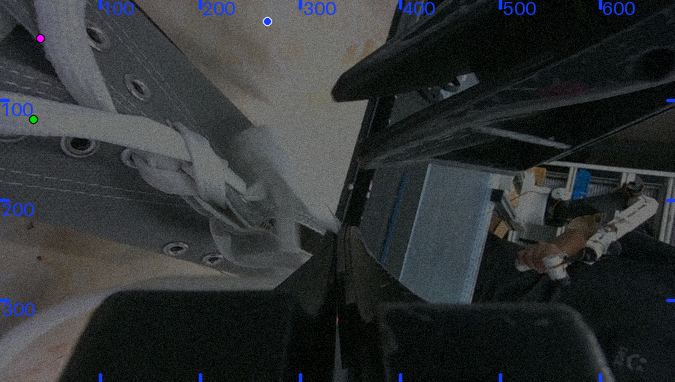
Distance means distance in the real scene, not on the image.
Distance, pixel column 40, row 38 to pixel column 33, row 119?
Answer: 2.1 cm
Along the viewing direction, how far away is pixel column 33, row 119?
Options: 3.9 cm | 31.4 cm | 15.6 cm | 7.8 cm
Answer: 7.8 cm
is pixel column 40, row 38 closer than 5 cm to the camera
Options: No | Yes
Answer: No
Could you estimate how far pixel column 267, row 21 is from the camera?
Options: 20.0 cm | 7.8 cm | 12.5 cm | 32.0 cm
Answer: 20.0 cm
